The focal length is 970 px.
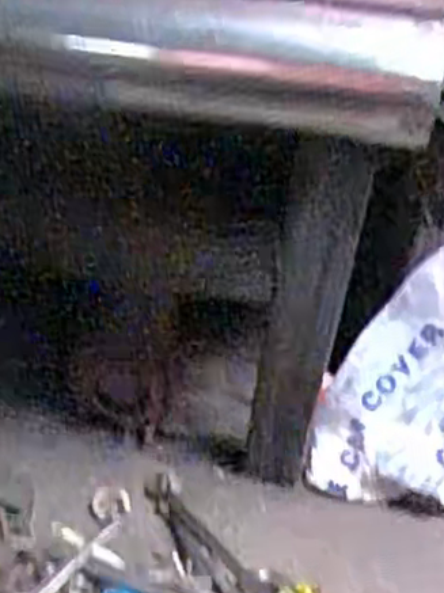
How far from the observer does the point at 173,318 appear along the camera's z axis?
1174mm

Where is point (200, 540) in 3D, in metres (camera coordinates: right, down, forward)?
(-0.027, 0.305, 1.181)

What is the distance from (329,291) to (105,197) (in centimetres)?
30.5

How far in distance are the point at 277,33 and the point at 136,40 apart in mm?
118

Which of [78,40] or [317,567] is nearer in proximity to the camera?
[78,40]

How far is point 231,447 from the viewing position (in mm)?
1294

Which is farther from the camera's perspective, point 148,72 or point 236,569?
point 236,569

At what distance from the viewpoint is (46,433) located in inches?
49.04

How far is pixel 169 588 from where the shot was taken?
1.080 m

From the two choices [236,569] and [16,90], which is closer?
[16,90]

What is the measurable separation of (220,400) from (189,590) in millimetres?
277

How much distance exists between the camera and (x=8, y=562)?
3.580 feet

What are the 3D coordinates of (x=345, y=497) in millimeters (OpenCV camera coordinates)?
(163, 264, 1256)

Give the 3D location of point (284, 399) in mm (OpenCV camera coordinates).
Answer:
(83, 138, 1285)

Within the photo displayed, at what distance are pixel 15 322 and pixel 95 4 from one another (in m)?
0.435

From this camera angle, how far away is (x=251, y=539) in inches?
47.43

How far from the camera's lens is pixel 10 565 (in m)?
1.089

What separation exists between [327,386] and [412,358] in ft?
0.378

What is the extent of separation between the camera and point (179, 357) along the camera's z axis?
1216 millimetres

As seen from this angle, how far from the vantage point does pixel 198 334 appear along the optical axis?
1197 millimetres

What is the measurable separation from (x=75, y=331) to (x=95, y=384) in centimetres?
8.8
